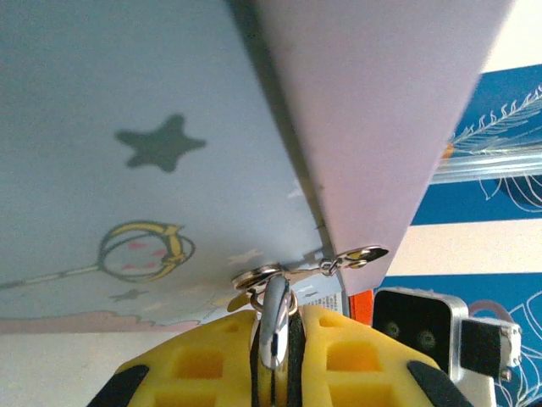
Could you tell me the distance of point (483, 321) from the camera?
0.530 feet

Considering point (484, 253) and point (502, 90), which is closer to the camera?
point (502, 90)

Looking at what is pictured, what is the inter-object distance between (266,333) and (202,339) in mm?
18

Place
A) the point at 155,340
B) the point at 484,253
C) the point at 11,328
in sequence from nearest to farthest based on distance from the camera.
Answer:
the point at 11,328
the point at 155,340
the point at 484,253

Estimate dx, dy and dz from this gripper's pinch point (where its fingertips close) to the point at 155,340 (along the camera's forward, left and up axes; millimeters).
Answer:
(59, 56, -29)

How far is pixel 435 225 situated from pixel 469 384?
0.64 metres

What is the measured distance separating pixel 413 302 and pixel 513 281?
0.64 metres

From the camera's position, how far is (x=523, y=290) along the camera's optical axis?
2.117 ft

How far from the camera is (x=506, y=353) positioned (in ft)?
0.50

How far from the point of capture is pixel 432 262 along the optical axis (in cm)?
70.7

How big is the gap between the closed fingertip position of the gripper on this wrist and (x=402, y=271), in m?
0.69

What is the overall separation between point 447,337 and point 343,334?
115 millimetres

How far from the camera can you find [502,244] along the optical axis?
68.5 centimetres

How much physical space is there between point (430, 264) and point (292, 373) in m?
0.73

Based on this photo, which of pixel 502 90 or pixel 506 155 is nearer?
pixel 502 90

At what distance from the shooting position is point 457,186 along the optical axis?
753mm

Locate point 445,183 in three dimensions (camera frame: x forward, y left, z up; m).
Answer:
(0.764, -0.400, 0.041)

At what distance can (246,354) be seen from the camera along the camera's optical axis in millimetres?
67

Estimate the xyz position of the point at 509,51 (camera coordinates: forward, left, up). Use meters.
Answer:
(0.481, -0.346, 0.219)

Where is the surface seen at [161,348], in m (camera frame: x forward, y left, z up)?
(0.070, 0.023, -0.031)

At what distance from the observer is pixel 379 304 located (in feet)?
0.61

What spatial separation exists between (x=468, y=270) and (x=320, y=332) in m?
0.73

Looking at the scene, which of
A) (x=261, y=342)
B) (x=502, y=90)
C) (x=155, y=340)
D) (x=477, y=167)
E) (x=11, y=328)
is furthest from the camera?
(x=477, y=167)

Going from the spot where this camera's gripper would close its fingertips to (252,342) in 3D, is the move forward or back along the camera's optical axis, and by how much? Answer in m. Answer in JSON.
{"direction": "back", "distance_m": 0.019}

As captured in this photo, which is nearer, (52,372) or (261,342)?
(261,342)

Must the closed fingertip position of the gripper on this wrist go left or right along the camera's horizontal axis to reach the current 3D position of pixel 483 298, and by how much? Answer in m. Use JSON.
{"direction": "right", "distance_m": 0.419}

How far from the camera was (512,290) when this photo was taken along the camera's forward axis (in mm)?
650
